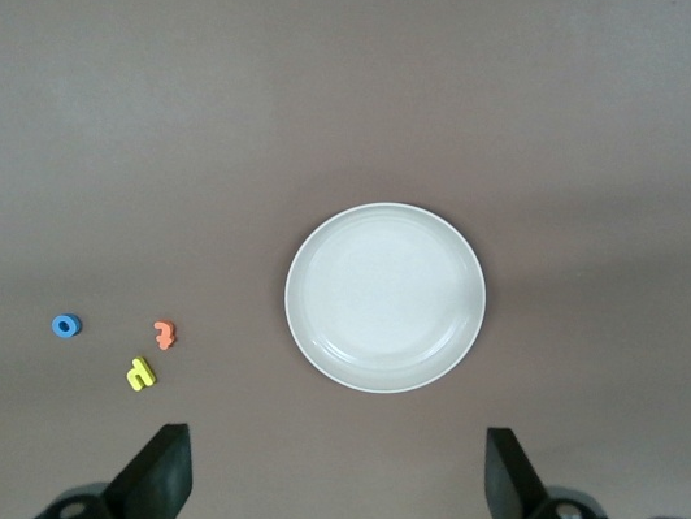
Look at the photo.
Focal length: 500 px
Question: At what distance from the camera does the surface at [473, 506] appear?
Answer: Its depth is about 577 millimetres.

Question: Of the surface at [404, 113] and the surface at [50, 355], which is a longer way from the camera?
Answer: The surface at [50, 355] is farther.

Question: hey which is further back, the surface at [170, 518] or the surface at [282, 373]
Answer: That's the surface at [282, 373].

Question: How far off is the surface at [7, 337] from whoever took this picture?
Answer: 555 millimetres, roughly.

